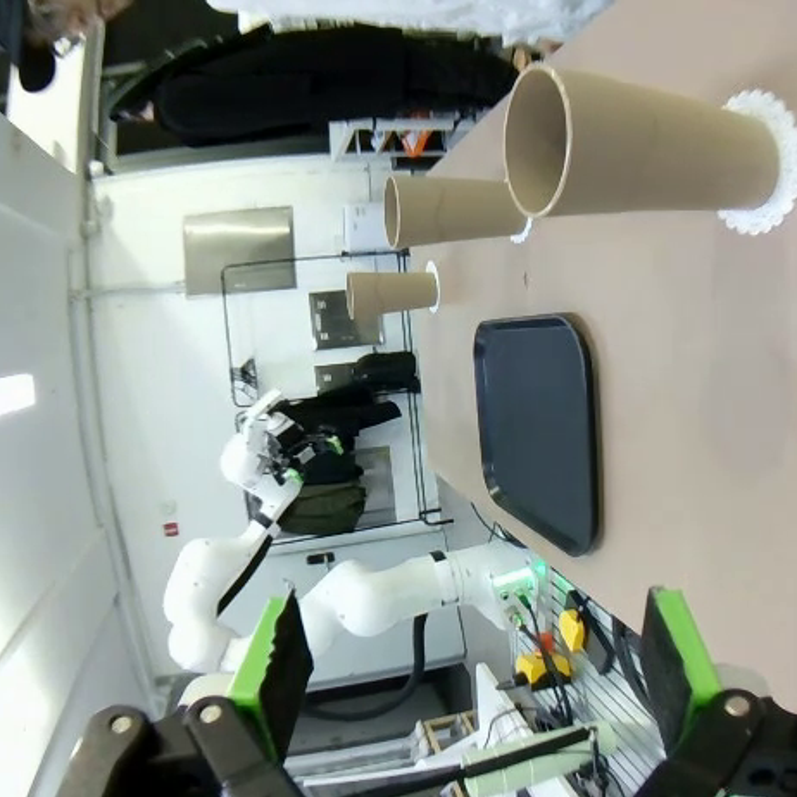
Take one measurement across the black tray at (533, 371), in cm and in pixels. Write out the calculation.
Actual size ≈ 26.3 cm
Opposite edges: (530, 318), (545, 537)
Apparent size = √((545 - 530)² + (537 - 318)²) = 220 px
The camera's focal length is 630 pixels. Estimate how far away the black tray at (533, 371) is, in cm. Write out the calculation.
Depth = focal length · actual size / apparent size = 630 · 26.3 / 220 = 75.3 cm
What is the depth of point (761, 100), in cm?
33.0
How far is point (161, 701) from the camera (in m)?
4.216
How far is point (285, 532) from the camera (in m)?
4.286
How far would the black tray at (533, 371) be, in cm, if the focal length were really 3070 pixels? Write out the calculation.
Depth = focal length · actual size / apparent size = 3070 · 26.3 / 220 = 367.0 cm
